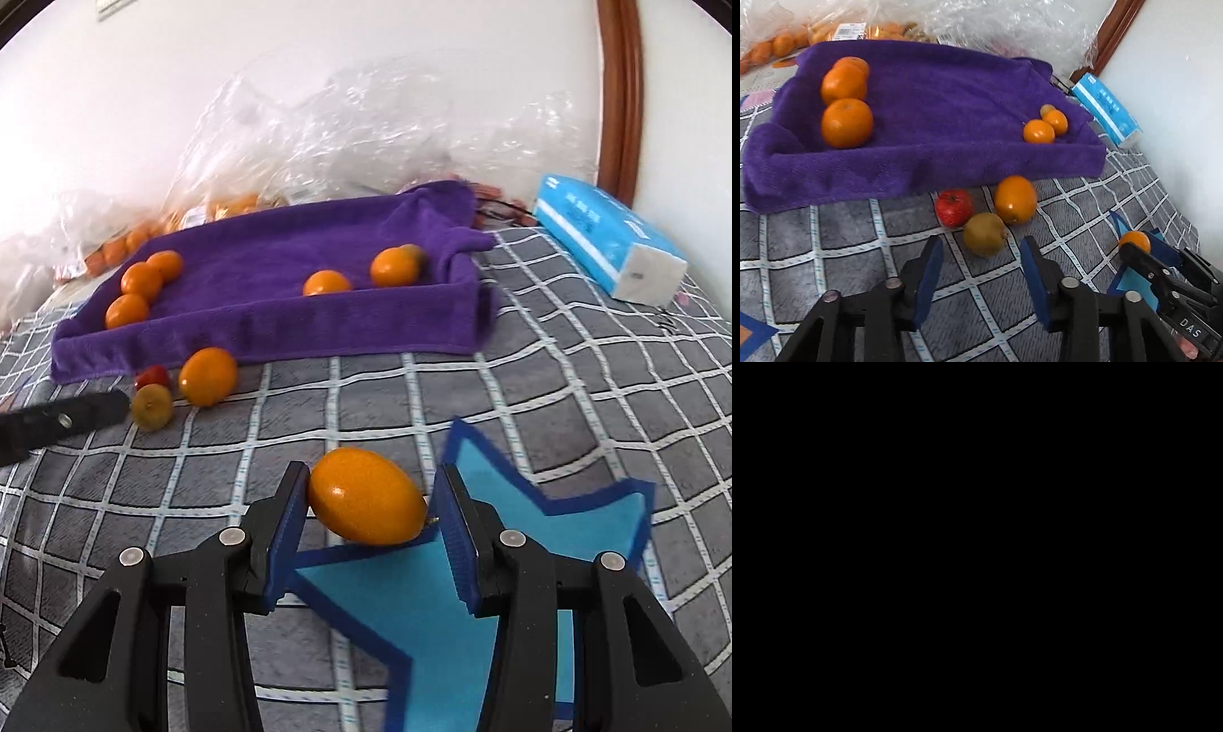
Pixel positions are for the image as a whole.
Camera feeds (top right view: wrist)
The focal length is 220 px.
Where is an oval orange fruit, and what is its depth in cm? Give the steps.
Location: (1015, 199)
Endpoints: (1015, 175), (1015, 224)
Span in the image = 224 - 175 = 49 px
Real span: about 3.4 cm
Depth = focal length * real span / span in the image = 220 * 3.4 / 49 = 15.3 cm
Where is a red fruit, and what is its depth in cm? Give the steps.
Location: (954, 207)
Endpoints: (935, 213), (973, 204)
Span in the image = sqrt((973 - 935)^2 + (213 - 204)^2) = 39 px
Real span: about 2.4 cm
Depth = focal length * real span / span in the image = 220 * 2.4 / 39 = 13.5 cm
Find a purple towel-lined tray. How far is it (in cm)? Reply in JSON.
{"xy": [922, 167], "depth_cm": 12.8}
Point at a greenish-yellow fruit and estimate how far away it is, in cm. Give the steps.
Location: (985, 233)
Endpoints: (969, 250), (1001, 218)
Span in the image = sqrt((1001 - 969)^2 + (250 - 218)^2) = 45 px
Real span: about 2.7 cm
Depth = focal length * real span / span in the image = 220 * 2.7 / 45 = 13.2 cm
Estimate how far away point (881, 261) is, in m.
0.108
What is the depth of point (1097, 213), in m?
0.208
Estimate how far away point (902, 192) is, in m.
0.133
